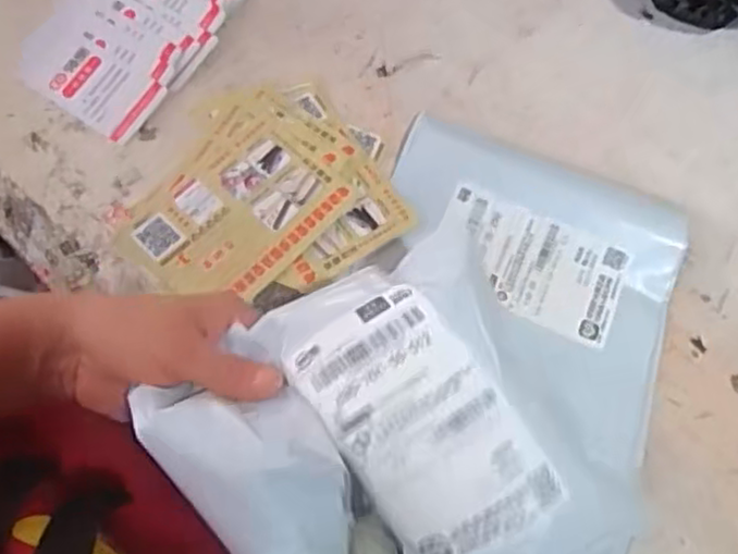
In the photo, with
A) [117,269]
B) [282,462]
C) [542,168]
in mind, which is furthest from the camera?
[542,168]

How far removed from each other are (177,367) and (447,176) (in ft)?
0.811

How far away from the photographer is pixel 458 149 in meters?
0.551

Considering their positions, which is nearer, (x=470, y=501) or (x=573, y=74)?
(x=470, y=501)

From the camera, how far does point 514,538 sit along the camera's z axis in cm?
35.3

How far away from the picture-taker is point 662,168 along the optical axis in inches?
22.09

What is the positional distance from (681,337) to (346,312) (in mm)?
255

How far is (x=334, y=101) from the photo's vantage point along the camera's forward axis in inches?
21.80

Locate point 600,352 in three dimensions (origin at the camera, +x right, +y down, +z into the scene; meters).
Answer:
(0.151, 0.048, 0.510)

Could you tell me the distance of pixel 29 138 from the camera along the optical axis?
519mm

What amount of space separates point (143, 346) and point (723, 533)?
0.359m

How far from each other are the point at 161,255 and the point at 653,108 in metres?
0.383

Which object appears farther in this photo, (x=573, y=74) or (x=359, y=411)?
(x=573, y=74)

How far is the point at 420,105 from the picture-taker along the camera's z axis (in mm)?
560

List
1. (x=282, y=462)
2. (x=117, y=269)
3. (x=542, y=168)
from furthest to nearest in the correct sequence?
(x=542, y=168), (x=117, y=269), (x=282, y=462)

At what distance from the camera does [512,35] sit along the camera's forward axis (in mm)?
593

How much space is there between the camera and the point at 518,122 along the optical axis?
566 mm

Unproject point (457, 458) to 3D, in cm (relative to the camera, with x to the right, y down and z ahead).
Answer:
(4.0, 8.1, 35.5)

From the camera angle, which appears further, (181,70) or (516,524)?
(181,70)

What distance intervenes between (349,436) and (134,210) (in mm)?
246

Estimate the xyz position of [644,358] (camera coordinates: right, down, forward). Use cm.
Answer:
(17.9, 5.2, 51.0)

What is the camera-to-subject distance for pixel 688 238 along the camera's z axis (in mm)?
543

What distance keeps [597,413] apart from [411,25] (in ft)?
1.028
